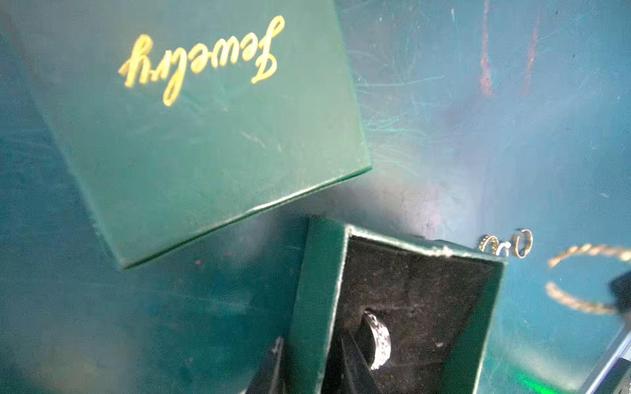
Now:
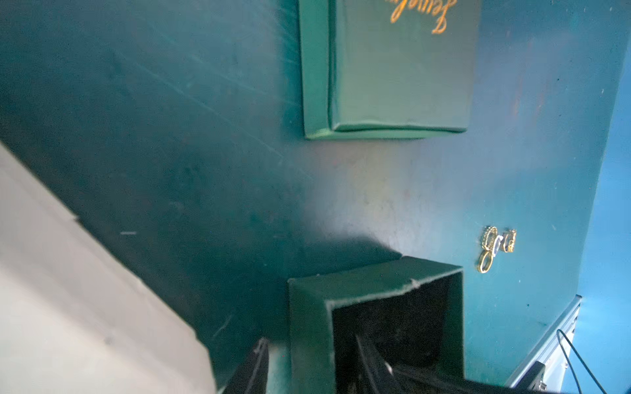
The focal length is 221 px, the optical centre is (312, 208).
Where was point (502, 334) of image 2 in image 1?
[548, 346]
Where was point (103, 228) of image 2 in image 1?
out of view
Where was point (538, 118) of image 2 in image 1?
[533, 76]
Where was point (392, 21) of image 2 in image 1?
[168, 103]
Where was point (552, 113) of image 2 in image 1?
[558, 59]
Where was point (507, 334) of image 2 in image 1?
[557, 342]
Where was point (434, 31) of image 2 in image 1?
[256, 78]
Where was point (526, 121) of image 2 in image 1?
[512, 88]
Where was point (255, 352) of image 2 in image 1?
on the gripper
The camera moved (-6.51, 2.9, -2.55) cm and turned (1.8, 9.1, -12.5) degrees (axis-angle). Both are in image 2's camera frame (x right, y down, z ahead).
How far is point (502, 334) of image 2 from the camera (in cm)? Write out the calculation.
Match in image 1: (548, 346)
Lens distortion: small, but non-square pixels can throw off triangulation
Depth ~ 24.5 cm
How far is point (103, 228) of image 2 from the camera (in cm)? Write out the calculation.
Match in image 1: out of view, so can't triangulate
Depth ~ 6.2 cm
